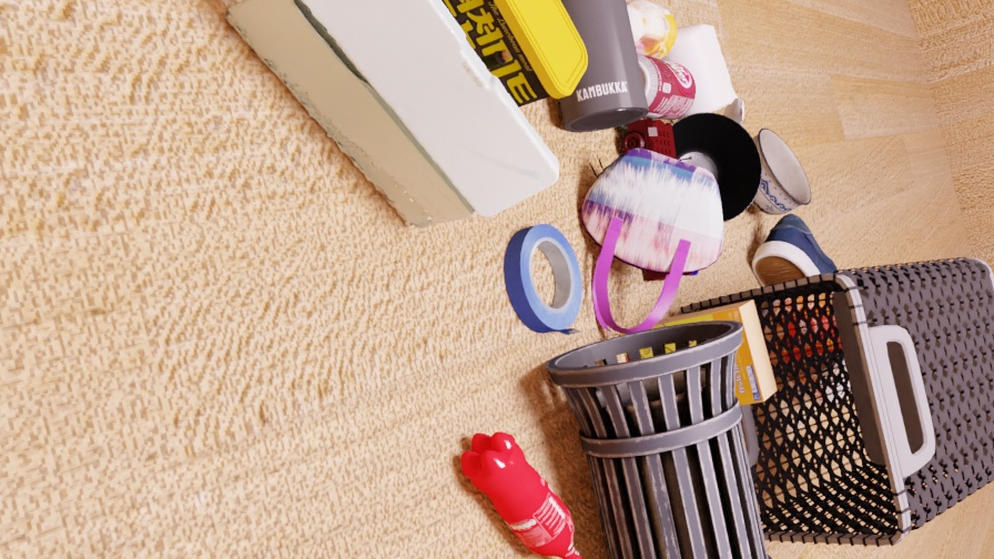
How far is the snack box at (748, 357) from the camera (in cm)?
96.4
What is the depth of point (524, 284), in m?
0.86
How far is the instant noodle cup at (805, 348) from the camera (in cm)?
129.7
